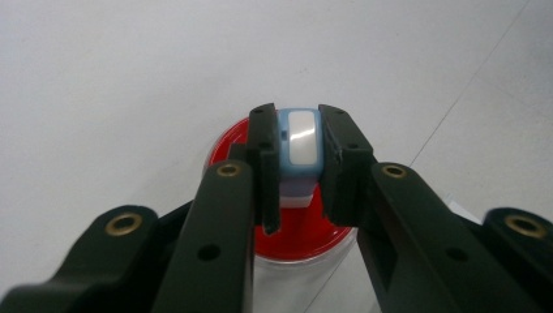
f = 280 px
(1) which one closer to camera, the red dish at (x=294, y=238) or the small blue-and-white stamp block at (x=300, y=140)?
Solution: Looks like the small blue-and-white stamp block.
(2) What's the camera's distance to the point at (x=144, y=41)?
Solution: The depth is 18.1 centimeters.
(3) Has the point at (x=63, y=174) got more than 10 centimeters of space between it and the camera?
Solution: yes
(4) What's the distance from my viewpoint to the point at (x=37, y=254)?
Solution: Somewhere near 12.3 centimeters.
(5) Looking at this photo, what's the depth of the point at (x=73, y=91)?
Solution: The point at (x=73, y=91) sits about 16.1 centimeters away.
